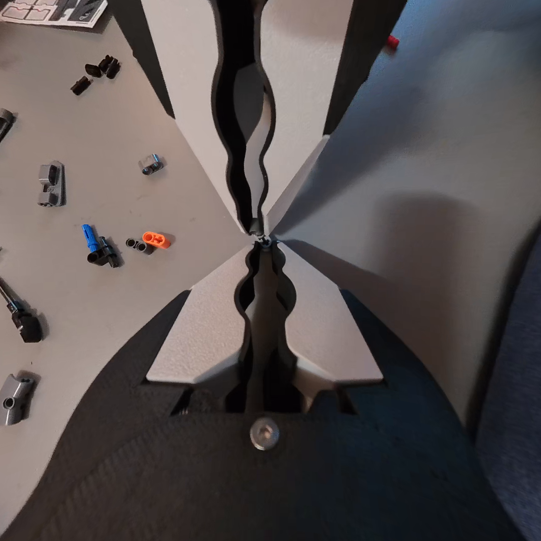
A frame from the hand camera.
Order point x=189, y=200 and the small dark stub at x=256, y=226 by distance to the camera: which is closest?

The small dark stub at x=256, y=226.

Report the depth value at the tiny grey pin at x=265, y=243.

15.1cm.

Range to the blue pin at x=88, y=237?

15.6cm.

